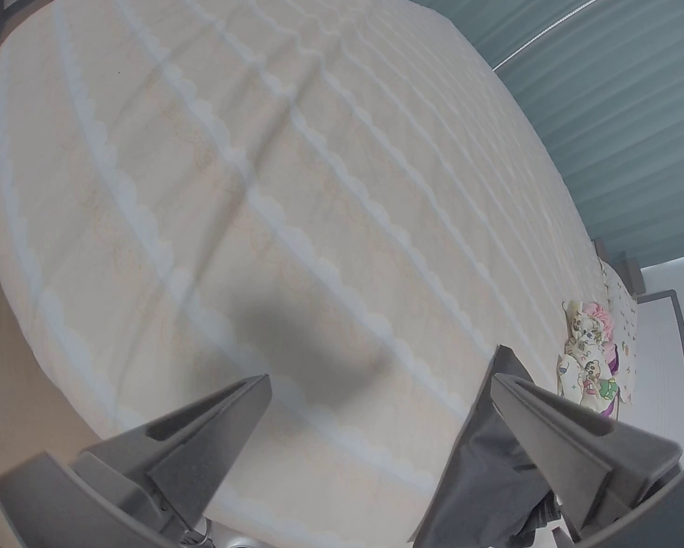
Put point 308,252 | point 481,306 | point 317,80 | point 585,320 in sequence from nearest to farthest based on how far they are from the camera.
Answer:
point 308,252 → point 317,80 → point 481,306 → point 585,320

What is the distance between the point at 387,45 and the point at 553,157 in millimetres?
1416

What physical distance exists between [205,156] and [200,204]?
1.48 inches

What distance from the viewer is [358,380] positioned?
0.162 meters

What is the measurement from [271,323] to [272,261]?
39 millimetres

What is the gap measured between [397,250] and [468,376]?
0.148m

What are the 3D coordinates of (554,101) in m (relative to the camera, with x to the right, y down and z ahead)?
(1.130, -0.951, 0.811)

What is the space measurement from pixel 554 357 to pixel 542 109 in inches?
55.73

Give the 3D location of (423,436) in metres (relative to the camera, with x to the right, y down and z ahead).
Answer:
(0.064, 0.138, 0.174)

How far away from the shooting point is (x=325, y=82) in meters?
0.213

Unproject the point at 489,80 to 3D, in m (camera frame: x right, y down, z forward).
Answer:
(0.511, -0.703, 0.608)

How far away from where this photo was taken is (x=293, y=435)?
13.4 cm

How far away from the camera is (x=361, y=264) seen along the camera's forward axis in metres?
0.186

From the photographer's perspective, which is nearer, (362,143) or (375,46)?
(362,143)

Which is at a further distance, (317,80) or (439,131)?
(439,131)

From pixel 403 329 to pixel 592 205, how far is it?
1788 millimetres

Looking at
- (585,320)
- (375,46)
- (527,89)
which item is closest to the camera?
(375,46)

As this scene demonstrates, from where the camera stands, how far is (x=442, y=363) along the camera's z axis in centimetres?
20.1

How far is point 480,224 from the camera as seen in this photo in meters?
0.286

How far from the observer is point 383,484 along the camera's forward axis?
0.484ft

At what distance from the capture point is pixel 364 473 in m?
0.145

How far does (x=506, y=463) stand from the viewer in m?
0.189

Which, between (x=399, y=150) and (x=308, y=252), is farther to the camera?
(x=399, y=150)
